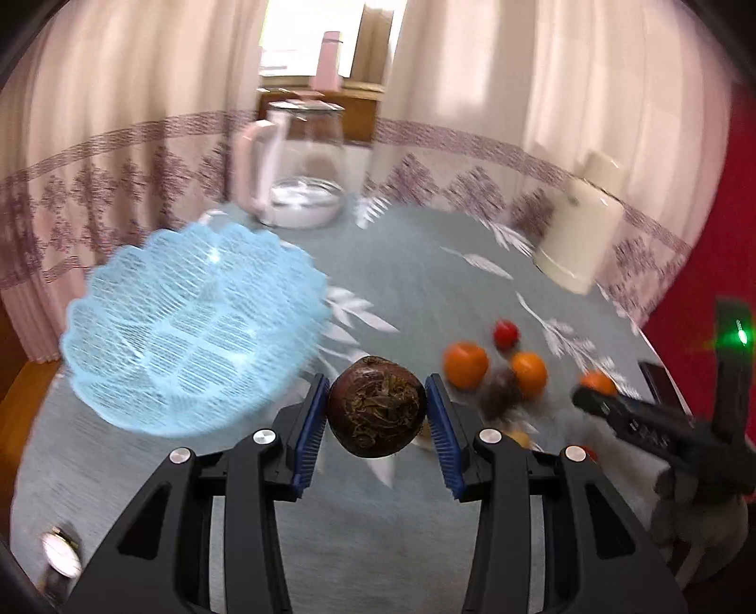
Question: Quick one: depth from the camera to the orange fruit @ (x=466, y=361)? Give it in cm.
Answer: About 21.9 centimetres.

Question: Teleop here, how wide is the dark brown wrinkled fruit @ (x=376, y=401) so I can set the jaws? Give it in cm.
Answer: My estimate is 4.0 centimetres.

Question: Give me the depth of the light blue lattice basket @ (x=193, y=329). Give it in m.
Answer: The depth is 0.219 metres.

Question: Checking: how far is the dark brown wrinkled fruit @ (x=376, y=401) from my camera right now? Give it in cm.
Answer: 10.4 centimetres.

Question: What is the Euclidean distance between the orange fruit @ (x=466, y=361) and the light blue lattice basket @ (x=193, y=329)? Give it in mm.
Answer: 232 millimetres or so.

